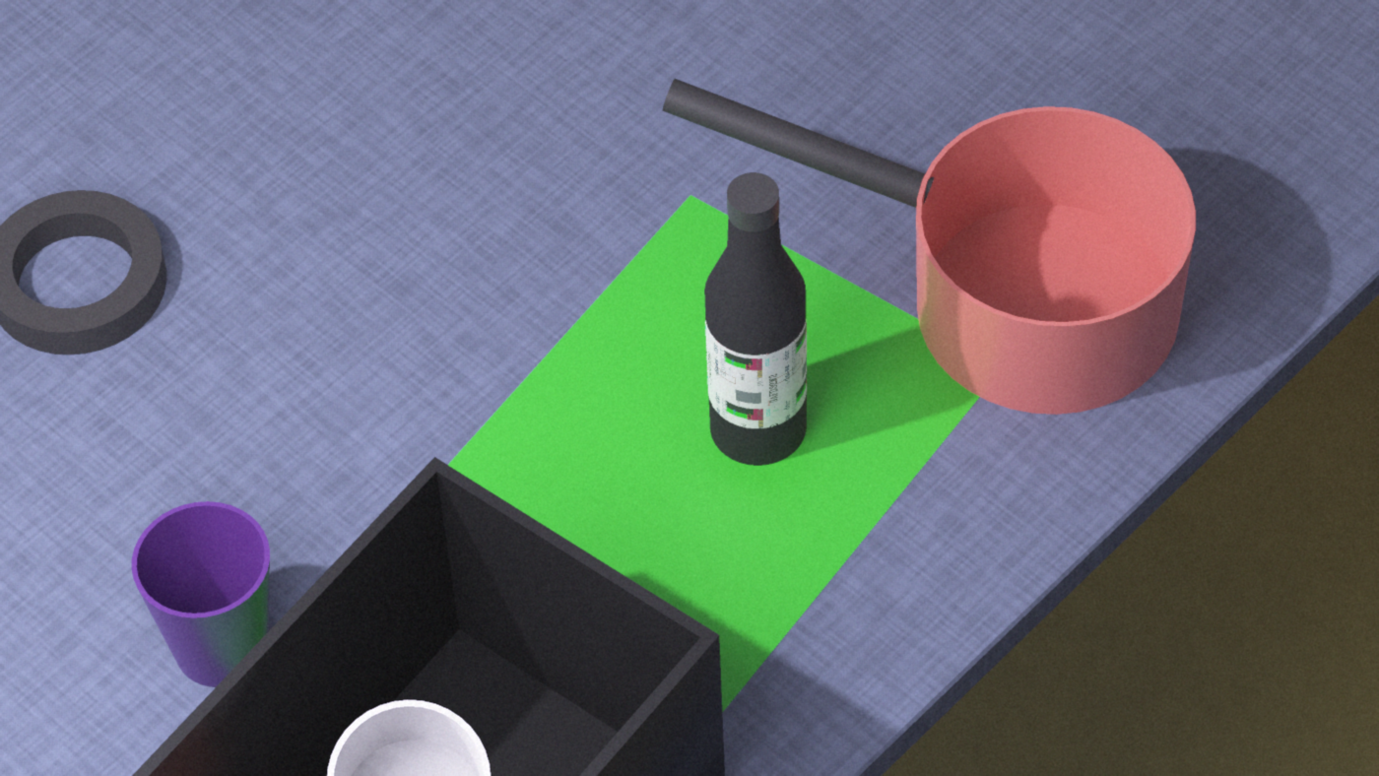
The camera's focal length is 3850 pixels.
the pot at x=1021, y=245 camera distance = 245 cm
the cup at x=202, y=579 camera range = 229 cm
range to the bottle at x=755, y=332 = 225 cm
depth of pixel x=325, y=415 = 239 cm
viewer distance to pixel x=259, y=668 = 210 cm
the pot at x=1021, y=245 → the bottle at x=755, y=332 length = 27 cm
